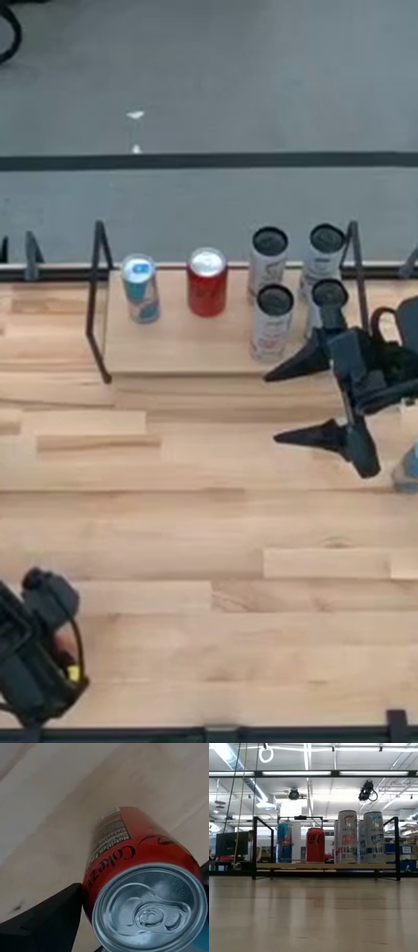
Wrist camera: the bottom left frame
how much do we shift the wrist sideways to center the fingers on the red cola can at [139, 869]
0.005 meters left, approximately.

